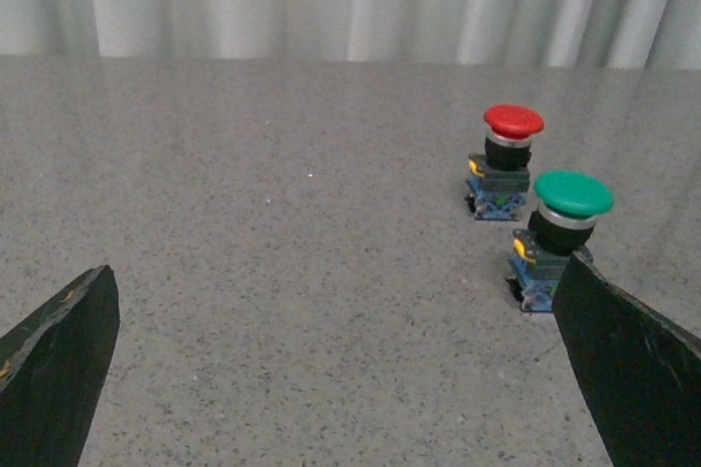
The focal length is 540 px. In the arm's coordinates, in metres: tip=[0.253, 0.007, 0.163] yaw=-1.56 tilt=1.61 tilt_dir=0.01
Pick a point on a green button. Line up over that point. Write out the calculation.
Green button: pixel (560, 240)
Going straight down, the gripper lands: below the picture
Error right in the picture ≈ 0.141 m
Error up in the picture ≈ 0.148 m
Picture right, in the arm's axes = (cos(yaw), sin(yaw)) = (cos(-1.56), sin(-1.56)) = (0.011, -1.000)
Picture up, in the arm's axes = (-sin(yaw), cos(yaw)) = (1.000, 0.011)
Move = error right * picture right + error up * picture up = 0.141 * (0.011, -1.000) + 0.148 * (1.000, 0.011) = (0.150, -0.139) m
Target = tip + move = (0.253, 0.007) + (0.150, -0.139) = (0.403, -0.132) m
Length of the move = sqrt(0.150^2 + (-0.139)^2) = 0.205 m
Already lined up (within 0.02 m)? 0.205 >= 0.02, so no
